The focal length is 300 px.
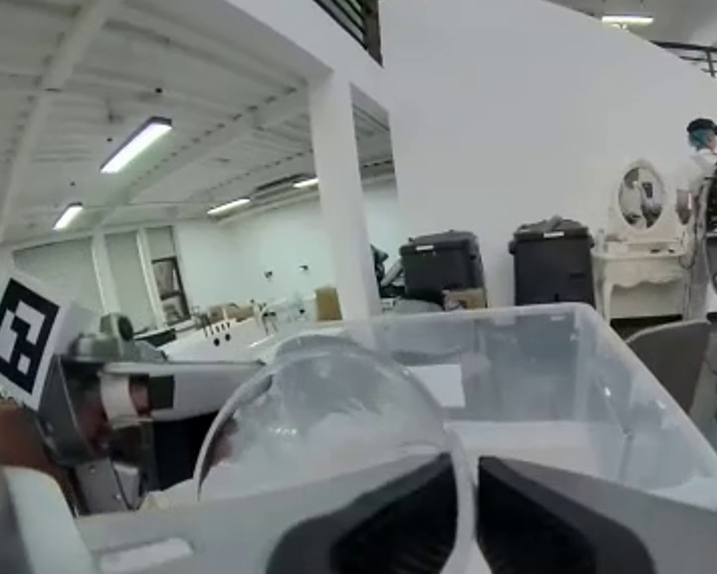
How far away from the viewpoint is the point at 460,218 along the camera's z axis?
262.7 centimetres

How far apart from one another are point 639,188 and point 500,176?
127.7cm

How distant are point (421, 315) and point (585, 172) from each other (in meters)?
2.53

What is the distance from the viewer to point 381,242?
217.06 inches

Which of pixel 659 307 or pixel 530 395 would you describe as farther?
pixel 659 307

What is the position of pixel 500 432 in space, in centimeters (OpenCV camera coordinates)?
(28.0, 30.9, 54.3)

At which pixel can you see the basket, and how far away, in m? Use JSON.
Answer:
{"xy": [621, 355], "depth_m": 0.235}

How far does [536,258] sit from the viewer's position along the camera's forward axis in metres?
1.76

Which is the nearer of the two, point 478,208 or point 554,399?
point 554,399

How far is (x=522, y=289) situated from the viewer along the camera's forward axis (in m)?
1.90

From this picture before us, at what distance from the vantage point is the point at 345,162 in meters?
2.16

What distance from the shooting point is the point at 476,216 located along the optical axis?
2.56 metres

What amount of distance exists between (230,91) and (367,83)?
1181 mm

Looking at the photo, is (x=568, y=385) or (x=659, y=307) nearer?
(x=568, y=385)

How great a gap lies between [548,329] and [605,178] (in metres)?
2.52

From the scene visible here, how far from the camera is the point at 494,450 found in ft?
1.66

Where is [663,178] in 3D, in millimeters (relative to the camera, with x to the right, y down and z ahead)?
(2526, -1043, 1674)

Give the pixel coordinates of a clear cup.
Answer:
[321,407]

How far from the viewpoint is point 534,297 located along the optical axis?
5.960 feet
